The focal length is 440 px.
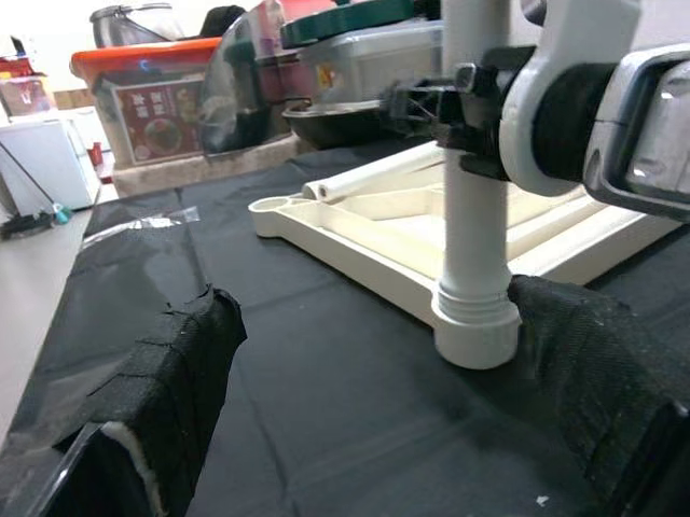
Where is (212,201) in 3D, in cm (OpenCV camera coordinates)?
(-21.8, -9.1, 71.9)

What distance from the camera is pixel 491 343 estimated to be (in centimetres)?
26.2

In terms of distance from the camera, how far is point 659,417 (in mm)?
61

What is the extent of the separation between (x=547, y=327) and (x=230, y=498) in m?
0.20

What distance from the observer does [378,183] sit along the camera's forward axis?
0.56 meters

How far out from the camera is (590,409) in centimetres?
7.5

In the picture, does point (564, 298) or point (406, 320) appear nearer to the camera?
point (564, 298)

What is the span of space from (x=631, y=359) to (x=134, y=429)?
7.5cm

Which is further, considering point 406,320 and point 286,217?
point 286,217

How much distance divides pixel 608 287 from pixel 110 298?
1.507 feet

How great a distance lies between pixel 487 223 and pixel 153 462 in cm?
20.6

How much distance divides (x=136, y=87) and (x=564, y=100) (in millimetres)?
1143

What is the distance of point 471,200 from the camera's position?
23.1 centimetres

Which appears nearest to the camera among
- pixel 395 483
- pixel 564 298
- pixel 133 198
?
pixel 564 298

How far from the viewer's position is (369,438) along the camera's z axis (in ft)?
0.80

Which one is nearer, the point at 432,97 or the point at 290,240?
the point at 432,97

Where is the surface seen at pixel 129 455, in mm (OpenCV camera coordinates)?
(-30, 28, 61)

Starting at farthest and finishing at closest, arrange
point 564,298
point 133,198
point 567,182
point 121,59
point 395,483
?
point 121,59, point 133,198, point 395,483, point 567,182, point 564,298

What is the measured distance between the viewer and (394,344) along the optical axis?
1.040 feet

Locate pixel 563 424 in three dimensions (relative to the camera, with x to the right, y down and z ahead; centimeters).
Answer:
(4.2, 3.2, 8.4)

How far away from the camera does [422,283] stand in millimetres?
315

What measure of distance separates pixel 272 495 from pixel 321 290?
8.18 inches

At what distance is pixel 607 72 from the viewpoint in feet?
0.48
